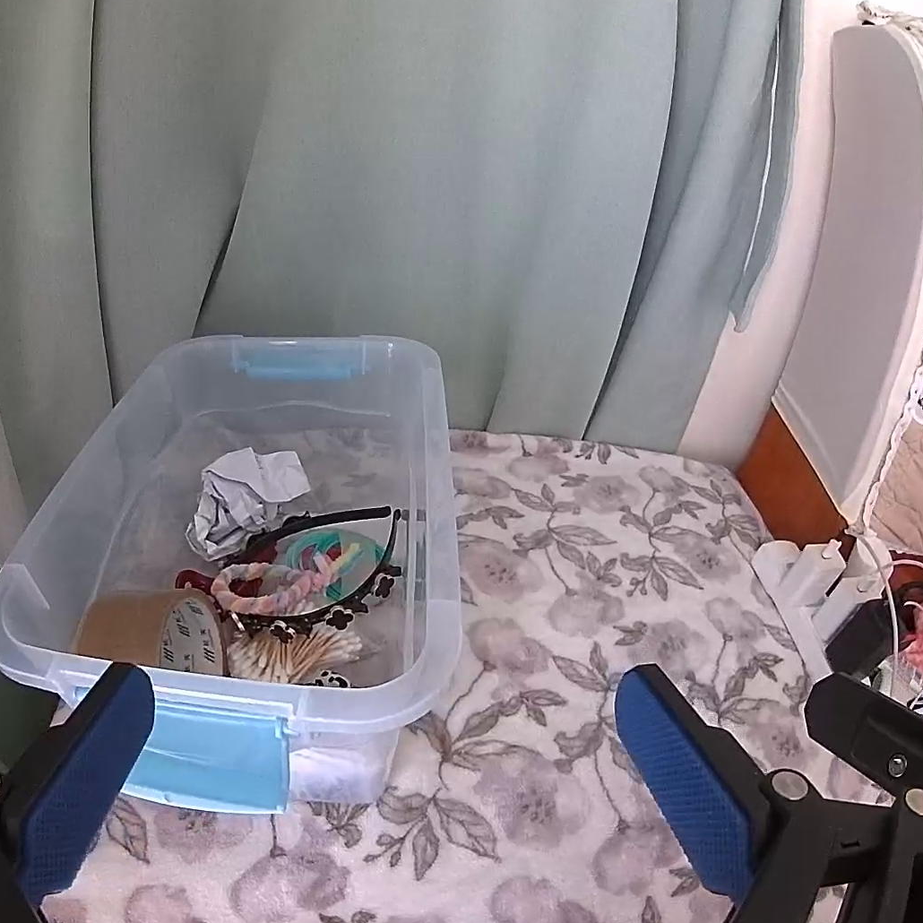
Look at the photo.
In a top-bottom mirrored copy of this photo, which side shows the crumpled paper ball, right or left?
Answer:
left
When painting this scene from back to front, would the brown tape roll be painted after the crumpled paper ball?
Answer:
yes
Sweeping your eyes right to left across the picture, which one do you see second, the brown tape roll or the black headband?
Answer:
the brown tape roll
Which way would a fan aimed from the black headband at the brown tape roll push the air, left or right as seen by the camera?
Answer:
left
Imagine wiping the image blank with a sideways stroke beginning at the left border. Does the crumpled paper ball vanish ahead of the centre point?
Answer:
yes
